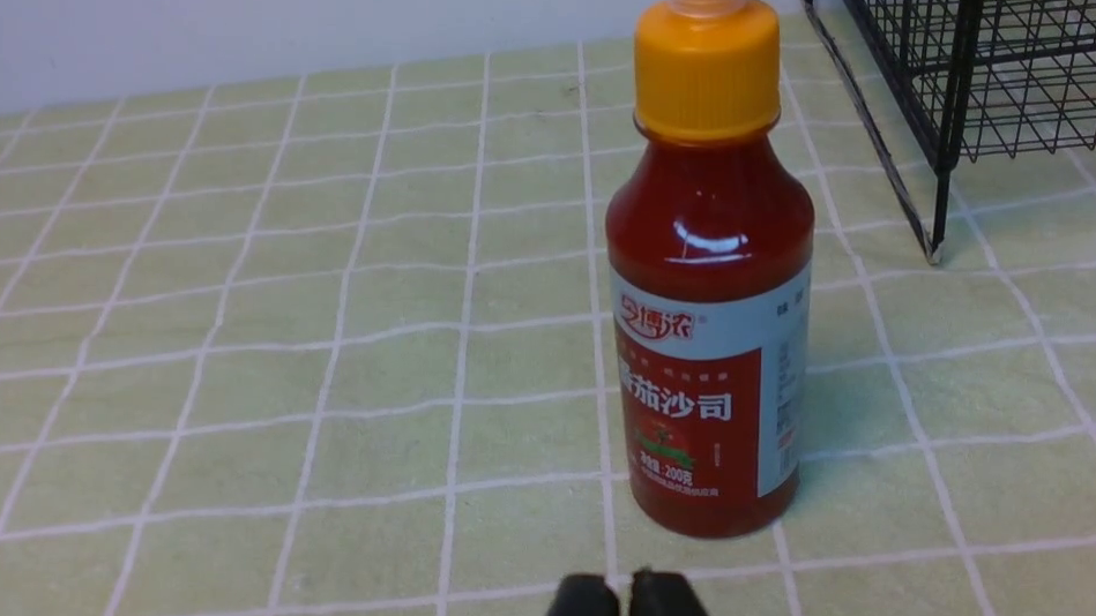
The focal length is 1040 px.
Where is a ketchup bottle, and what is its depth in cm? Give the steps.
Pixel: (710, 217)
Edges: (609, 249), (811, 249)
Apparent span = 811 - 609 = 202 px
Physical span ≈ 4.7 cm
Depth = focal length × physical span / apparent span = 1040 × 4.7 / 202 = 24.2 cm
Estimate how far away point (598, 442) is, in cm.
32.8
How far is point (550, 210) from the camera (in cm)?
43.2
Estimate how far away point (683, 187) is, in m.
0.232
